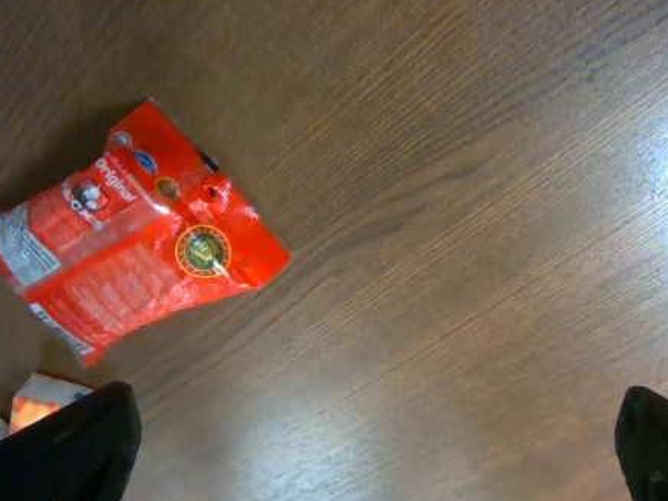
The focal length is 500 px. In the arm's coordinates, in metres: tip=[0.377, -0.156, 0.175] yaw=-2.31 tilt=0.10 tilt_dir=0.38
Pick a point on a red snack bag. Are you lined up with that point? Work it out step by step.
Red snack bag: pixel (140, 241)
Going straight down, the gripper lands at: (407, 166)
Gap right in the image ≈ -0.135 m
Gap up in the image ≈ -0.034 m
Image right, in the arm's axes = (cos(yaw), sin(yaw)) = (cos(-2.31), sin(-2.31)) = (-0.674, -0.739)
Image up, in the arm's axes = (-sin(yaw), cos(yaw)) = (0.739, -0.674)
Move = gap right × image right + gap up × image up = -0.135 × (-0.674, -0.739) + (-0.034) × (0.739, -0.674) = (0.066, 0.123) m
Target = tip + move = (0.377, -0.156) + (0.066, 0.123) = (0.443, -0.033) m
Distance to move = √(0.066² + 0.123²) = 0.140 m
Lined up (within 0.02 m)? 0.140 ≥ 0.02, so no
